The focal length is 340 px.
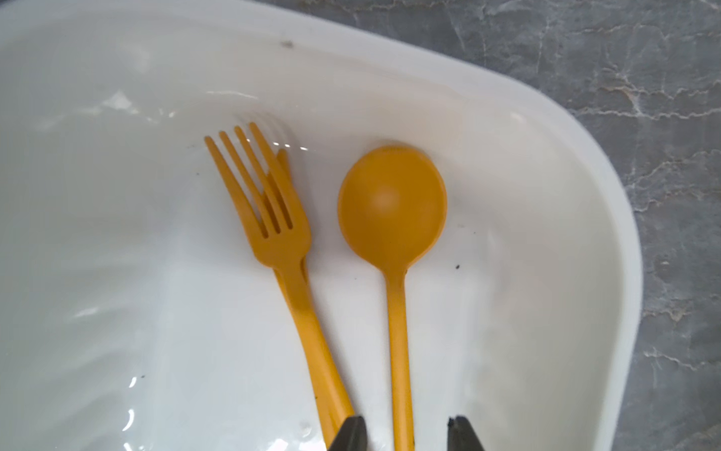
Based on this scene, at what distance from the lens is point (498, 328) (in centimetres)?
13.2

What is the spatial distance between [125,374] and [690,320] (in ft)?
0.82

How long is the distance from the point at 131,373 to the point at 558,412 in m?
0.15

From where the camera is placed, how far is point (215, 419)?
0.467 feet

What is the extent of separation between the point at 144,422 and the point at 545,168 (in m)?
0.17

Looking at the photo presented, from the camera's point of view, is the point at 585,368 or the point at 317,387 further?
the point at 317,387

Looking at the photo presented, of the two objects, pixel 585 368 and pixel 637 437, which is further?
pixel 637 437

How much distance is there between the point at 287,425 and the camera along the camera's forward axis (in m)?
0.14

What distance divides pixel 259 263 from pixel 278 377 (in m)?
0.04

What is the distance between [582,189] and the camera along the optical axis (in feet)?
0.26

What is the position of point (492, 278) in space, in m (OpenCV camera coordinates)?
(0.057, 0.021, 0.137)

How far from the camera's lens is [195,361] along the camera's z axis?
5.58 inches

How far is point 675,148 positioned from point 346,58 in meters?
0.16

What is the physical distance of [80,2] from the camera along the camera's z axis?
0.07 m

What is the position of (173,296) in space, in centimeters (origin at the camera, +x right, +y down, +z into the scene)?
(-7.2, 2.6, 14.1)

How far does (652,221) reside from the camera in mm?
141

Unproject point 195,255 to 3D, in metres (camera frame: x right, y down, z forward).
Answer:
(-0.063, 0.011, 0.140)

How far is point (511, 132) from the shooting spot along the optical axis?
0.266 feet

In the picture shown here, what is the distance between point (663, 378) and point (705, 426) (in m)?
0.04

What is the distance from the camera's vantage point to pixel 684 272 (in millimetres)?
142

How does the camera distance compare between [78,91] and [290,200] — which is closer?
[78,91]
